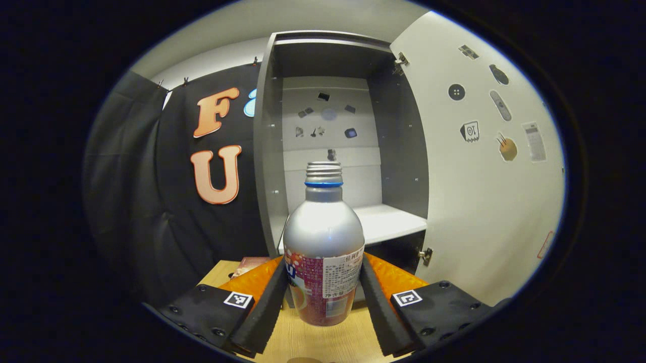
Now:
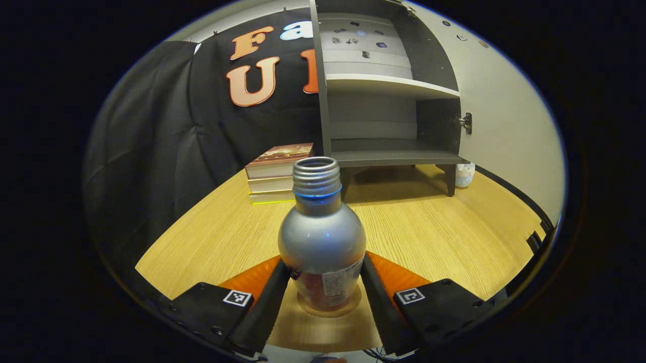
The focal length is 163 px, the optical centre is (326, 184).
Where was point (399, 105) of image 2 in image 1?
hidden
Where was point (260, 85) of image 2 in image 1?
[223, 182]
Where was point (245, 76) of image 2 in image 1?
[208, 166]
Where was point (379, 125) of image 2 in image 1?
hidden
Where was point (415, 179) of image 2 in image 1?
hidden
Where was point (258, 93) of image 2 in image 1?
[222, 191]
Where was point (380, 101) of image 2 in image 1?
hidden
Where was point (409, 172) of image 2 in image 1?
hidden
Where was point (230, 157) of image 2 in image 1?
[204, 247]
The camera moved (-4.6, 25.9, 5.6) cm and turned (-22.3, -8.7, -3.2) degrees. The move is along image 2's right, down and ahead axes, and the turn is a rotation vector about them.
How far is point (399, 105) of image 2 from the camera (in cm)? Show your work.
Same point in image 1: hidden, so can't triangulate
Estimated depth ≈ 48.8 cm
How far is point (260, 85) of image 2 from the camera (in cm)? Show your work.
Same point in image 1: (223, 182)
Lens distortion: too large to triangulate
Estimated depth ≈ 62.2 cm
